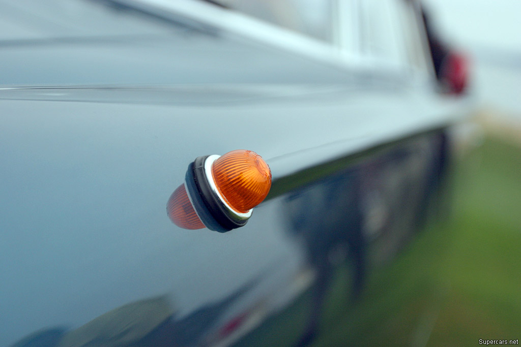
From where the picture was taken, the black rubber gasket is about 0.453 m away.
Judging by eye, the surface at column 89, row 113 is 0.474 m from the camera.
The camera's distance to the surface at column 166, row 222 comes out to 0.446 m.
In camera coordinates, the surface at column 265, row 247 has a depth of 0.500 m.
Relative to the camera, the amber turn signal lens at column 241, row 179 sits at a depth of 0.449 m.
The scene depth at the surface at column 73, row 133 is 0.451 m.
